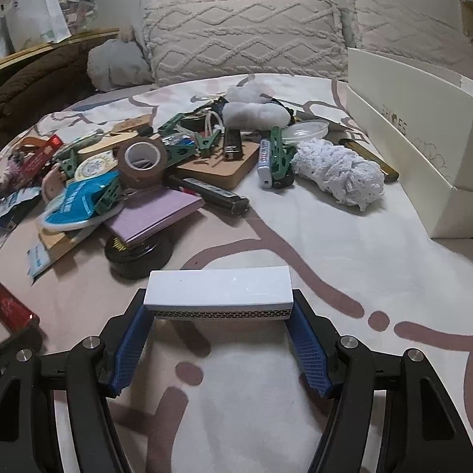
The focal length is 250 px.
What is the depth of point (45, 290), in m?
0.15
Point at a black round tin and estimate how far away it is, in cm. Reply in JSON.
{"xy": [138, 253], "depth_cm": 15.1}
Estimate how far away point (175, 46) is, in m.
0.62
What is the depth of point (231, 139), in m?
0.24
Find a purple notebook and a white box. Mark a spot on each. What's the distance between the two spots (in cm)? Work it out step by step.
Purple notebook: pixel (154, 215), depth ≈ 17.0 cm
White box: pixel (218, 289), depth ≈ 10.1 cm
Gap in the image plane ≈ 5.8 cm
Depth gap = 17.0 - 10.1 = 6.9 cm
Distance = √(gap in the image plane² + depth gap²) = √(5.8² + 6.9²) = 9.0 cm
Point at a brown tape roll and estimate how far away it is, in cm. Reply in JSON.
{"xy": [142, 163], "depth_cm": 19.3}
